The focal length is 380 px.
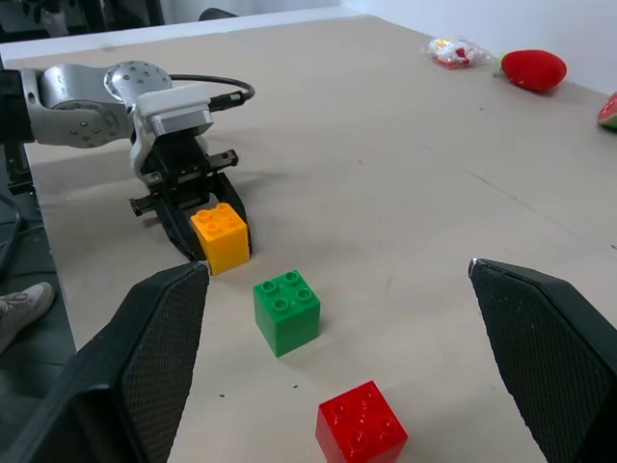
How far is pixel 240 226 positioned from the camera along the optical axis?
272mm

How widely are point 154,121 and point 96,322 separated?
5.34 inches

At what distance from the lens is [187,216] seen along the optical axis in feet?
1.01

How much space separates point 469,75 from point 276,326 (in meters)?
0.61

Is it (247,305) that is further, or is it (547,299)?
(247,305)

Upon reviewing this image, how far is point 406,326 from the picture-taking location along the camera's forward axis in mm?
251

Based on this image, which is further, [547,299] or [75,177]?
[75,177]

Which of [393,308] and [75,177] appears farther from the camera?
[75,177]

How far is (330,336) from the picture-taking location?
0.802ft

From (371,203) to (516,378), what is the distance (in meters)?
0.28

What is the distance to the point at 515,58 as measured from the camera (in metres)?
0.63

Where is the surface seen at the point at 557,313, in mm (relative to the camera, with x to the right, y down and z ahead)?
(46, 15, 69)

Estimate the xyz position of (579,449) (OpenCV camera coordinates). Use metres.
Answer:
(0.046, 0.036, 0.063)

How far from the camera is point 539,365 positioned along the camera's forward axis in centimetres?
7.3

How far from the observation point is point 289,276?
0.23m

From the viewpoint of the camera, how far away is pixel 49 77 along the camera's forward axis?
276 millimetres

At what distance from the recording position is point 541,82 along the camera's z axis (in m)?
0.59

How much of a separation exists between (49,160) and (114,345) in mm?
409

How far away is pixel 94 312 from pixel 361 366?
0.577 feet

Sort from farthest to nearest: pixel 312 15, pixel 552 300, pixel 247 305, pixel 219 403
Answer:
pixel 312 15
pixel 247 305
pixel 219 403
pixel 552 300

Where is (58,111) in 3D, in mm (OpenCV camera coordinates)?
(-177, -86, 272)

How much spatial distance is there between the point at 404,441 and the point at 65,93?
12.05 inches

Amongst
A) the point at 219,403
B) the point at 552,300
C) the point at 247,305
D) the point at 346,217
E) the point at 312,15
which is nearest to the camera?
the point at 552,300
